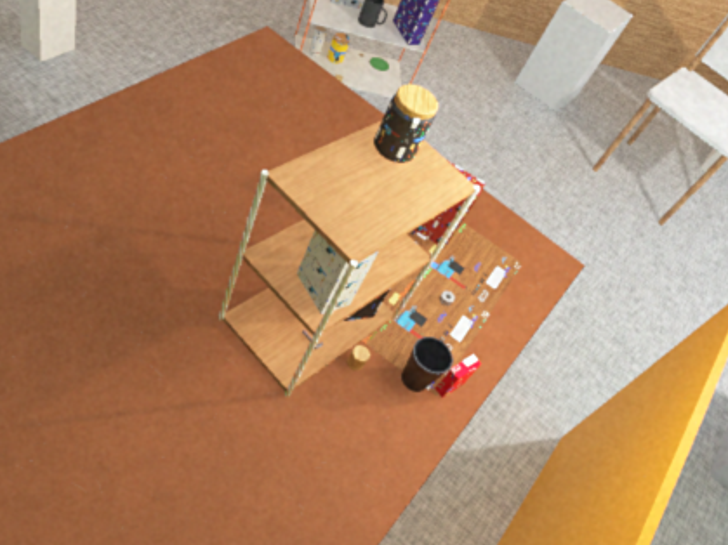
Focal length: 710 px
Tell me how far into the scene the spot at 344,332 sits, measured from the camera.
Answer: ~1.54 metres.
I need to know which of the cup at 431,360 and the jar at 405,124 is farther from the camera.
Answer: The cup.
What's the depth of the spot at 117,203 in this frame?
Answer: ~1.56 metres.
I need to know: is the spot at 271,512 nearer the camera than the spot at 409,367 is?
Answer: Yes.
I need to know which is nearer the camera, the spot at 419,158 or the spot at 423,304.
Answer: The spot at 419,158.
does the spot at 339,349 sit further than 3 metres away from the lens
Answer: No.
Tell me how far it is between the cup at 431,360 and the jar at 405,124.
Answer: ~0.55 metres.
